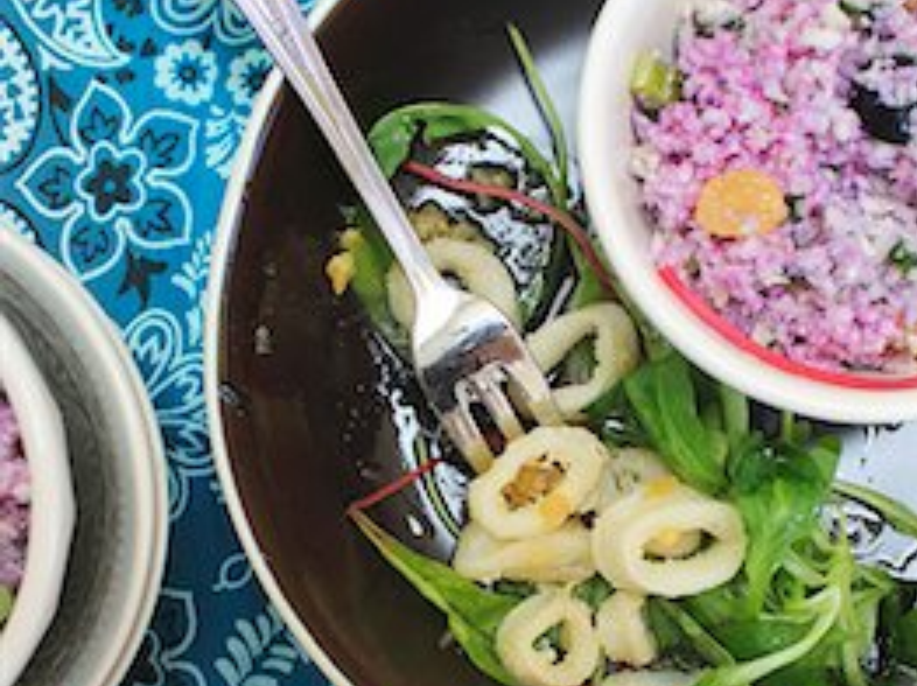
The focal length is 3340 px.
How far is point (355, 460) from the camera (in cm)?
88.5
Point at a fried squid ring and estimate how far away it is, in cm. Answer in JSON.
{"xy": [670, 544], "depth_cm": 86.7}
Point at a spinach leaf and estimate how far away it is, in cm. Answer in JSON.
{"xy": [726, 684], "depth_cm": 86.0}
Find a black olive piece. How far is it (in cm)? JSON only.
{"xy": [901, 113], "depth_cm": 82.4}
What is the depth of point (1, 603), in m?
0.826
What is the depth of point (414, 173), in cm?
88.4
